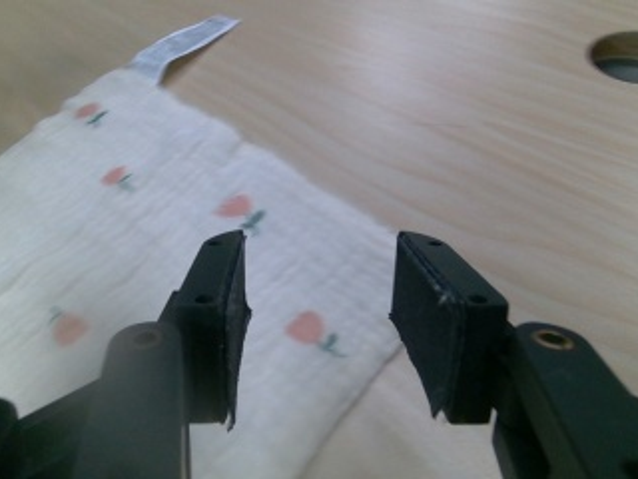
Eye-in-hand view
### need distance the spot at pixel (218, 346) to the spot at pixel (252, 94)
I need it in mm. A rough figure will do. Spell it out.
two hundred twenty-eight millimetres

### how far apart the spot at pixel (44, 418) and the spot at pixel (571, 300)
I need it in mm. A rough figure will do. Spell it out.
one hundred seventy-seven millimetres

### The spot at pixel (218, 346) — depth, in mm? A rough figure will do. Spell it out.
seventy-three millimetres

